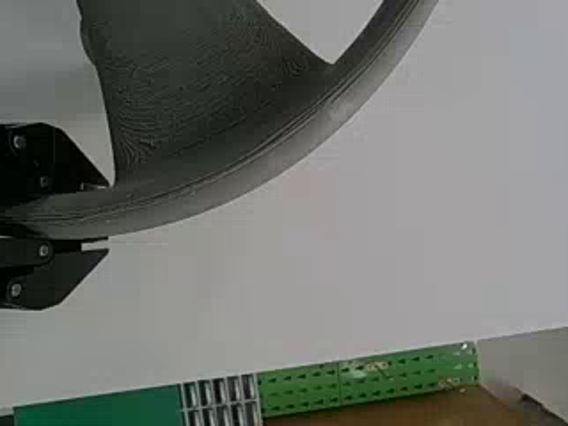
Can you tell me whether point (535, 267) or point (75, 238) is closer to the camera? Point (75, 238)
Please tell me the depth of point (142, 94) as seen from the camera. 128 millimetres
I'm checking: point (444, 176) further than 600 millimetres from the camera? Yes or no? No
